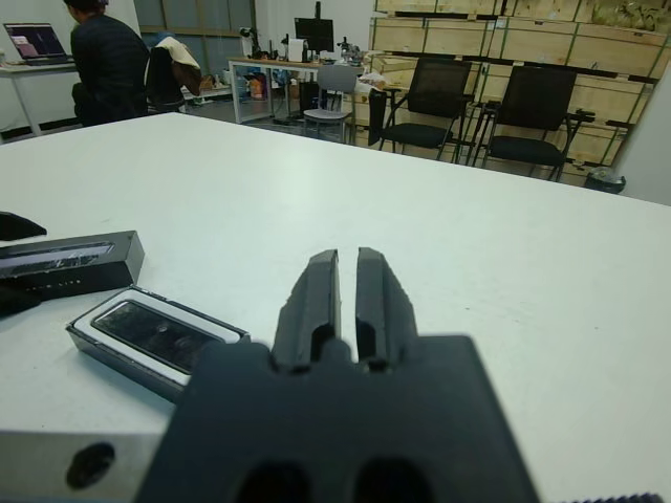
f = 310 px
**Question:** does the lid at (x=63, y=262) sit further than 50 cm away from the lens
**Answer:** no

**Question:** Say which is nearer to the lens: the person at (x=106, y=63) or the point at (x=569, y=130).
**Answer:** person at (x=106, y=63)

**Question:** Which is nearest the camera out of the point at (x=558, y=161) and the point at (x=637, y=332)?
**Answer:** point at (x=637, y=332)

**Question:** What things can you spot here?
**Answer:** I can see a gripper, a white table, two dark box-like objects, a person, a laptop, a monitor, several chairs and large wooden crates.

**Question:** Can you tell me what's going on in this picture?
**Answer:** A dark two-fingered gripper is held over a white table with two small box-like objects at the left, while a person sits near a laptop in the room behind.

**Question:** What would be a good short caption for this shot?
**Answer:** Gripper over a white table in a workroom

**Question:** Estimate, in the real 3D scene, the distance from the point at (x=112, y=390) to the lid at (x=63, y=262). (in centimetres) Number only.
**Answer:** 12.8

